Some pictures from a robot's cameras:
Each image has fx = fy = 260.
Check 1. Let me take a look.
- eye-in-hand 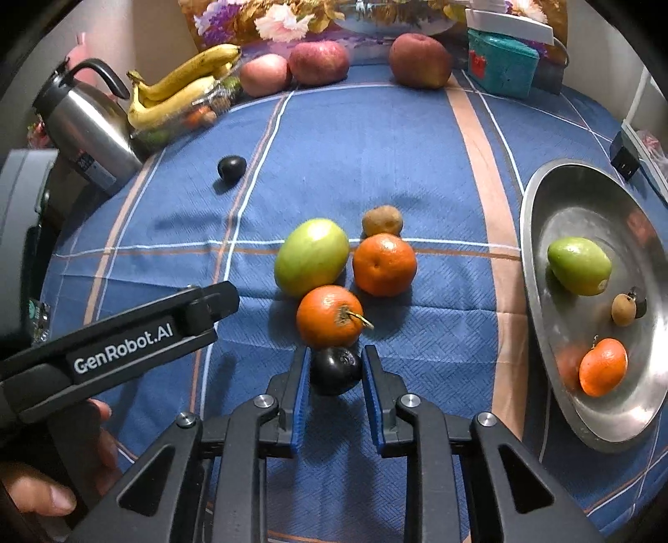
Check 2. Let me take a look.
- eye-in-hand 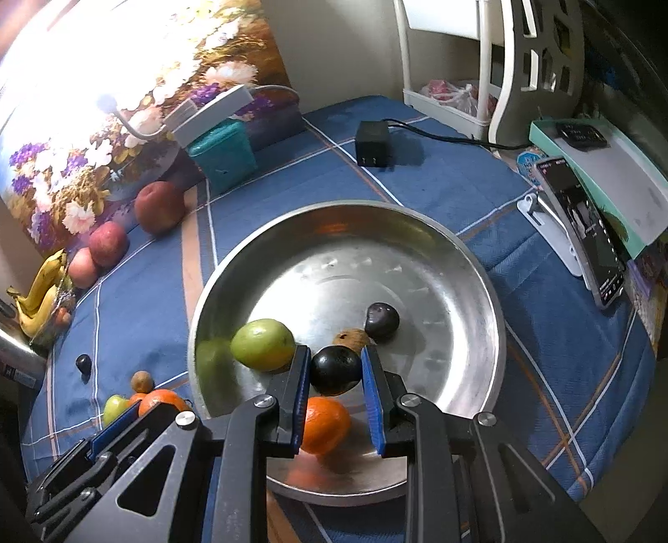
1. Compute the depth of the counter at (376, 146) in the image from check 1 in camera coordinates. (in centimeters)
19.7 cm
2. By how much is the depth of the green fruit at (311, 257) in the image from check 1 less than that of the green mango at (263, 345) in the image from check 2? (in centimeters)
2.7 cm
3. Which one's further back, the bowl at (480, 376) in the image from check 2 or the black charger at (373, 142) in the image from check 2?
the black charger
